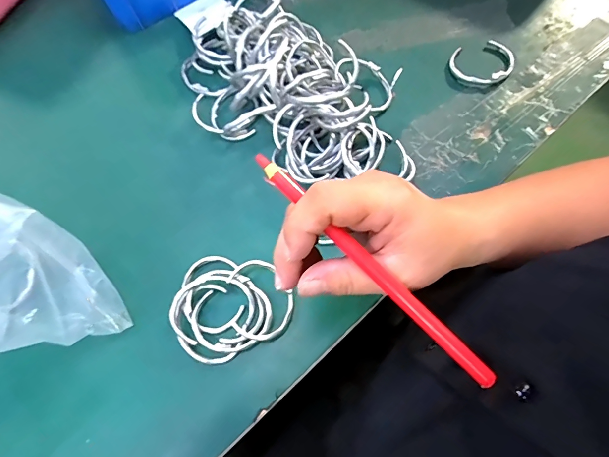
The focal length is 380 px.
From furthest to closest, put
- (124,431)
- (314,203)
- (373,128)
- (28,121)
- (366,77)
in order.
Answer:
(28,121) > (366,77) > (373,128) > (124,431) > (314,203)

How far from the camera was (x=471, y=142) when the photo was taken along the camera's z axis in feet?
1.22

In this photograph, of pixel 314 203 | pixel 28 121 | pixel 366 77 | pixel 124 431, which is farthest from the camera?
pixel 28 121

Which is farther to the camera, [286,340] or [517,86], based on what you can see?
[517,86]

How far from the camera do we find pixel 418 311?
19.4cm

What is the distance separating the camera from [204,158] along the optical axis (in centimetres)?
39.6

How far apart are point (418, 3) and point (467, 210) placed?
0.33 metres

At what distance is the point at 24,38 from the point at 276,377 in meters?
0.51

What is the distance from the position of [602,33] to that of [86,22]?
0.60 meters

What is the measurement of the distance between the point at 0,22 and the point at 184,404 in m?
0.51

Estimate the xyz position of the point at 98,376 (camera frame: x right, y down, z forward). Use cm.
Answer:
(-17.4, 12.5, 33.1)

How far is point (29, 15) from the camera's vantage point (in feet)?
1.64

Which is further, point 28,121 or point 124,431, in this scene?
point 28,121

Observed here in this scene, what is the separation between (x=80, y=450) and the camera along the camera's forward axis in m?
0.31

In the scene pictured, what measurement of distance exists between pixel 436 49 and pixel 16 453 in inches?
21.15

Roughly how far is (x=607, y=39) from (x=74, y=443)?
25.32 inches

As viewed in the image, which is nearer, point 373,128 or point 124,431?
point 124,431

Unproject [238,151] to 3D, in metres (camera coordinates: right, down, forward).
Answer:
(-0.067, -0.079, 0.396)

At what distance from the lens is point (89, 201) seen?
1.268 ft

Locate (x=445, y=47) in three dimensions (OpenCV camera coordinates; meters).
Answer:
(0.154, -0.196, 0.408)

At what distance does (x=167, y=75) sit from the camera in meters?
0.44

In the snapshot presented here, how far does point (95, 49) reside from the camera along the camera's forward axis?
1.543 ft

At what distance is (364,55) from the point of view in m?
0.42
